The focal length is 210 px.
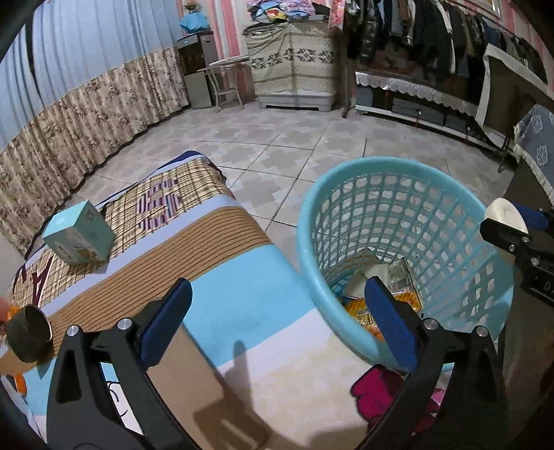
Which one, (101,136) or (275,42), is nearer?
(275,42)

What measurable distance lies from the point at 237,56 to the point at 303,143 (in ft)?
5.000

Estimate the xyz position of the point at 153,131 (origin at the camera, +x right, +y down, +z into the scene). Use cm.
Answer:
(-145.7, -105.1, 206.3)

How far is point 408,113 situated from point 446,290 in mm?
1799

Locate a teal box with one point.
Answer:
(80,235)

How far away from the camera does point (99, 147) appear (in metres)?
1.594

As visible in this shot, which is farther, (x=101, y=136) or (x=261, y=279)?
(x=101, y=136)

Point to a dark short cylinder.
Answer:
(29, 332)

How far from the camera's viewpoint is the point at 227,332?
0.477 feet

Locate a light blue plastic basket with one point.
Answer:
(308, 222)

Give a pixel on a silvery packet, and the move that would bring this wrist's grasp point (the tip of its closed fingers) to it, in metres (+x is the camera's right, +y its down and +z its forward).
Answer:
[401,277], offset (0.220, 0.065, 0.190)

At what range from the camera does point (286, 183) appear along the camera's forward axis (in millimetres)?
1043

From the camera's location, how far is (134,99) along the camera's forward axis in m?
1.754

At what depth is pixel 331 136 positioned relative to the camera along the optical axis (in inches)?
53.72

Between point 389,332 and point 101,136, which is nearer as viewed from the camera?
point 389,332

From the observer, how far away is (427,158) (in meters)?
1.119

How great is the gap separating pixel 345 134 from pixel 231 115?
1178mm

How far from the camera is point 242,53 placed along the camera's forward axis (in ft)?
6.299

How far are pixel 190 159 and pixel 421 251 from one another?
42.7 centimetres

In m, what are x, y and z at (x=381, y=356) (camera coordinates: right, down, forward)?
(0.066, 0.085, 0.102)

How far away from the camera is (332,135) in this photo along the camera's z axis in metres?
1.378
